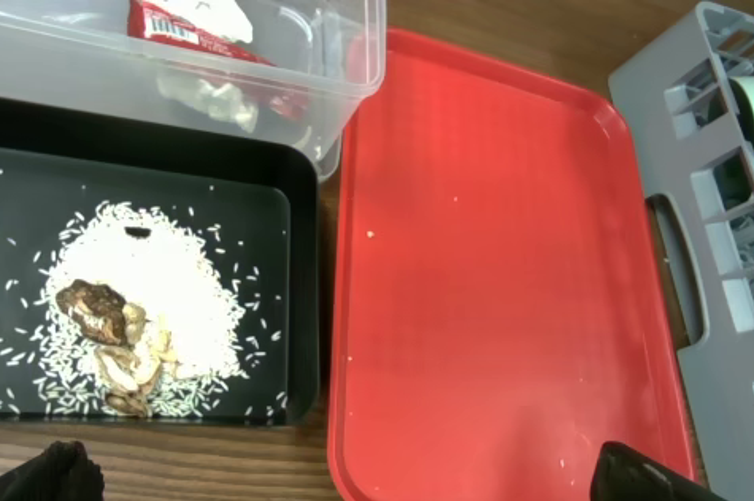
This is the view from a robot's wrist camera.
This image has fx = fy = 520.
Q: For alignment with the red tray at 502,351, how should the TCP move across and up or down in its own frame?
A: Right 11.9 cm and down 14.5 cm.
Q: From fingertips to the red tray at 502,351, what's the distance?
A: Approximately 32.1 cm.
